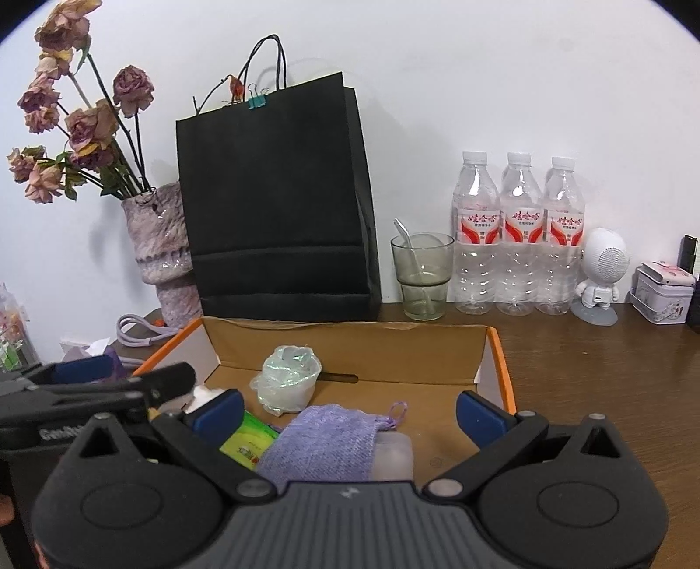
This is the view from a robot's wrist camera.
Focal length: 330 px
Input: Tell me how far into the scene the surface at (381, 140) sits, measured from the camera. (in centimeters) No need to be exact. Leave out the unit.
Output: 40
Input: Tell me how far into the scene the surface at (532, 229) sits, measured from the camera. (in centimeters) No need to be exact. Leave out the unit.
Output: 36
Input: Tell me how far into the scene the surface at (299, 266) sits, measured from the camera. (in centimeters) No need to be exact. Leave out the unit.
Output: 39
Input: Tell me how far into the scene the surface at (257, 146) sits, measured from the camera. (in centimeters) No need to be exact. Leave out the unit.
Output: 34
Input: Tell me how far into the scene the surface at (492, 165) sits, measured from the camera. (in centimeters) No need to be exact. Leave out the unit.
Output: 38
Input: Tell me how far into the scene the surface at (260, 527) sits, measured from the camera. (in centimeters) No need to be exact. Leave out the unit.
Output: 4
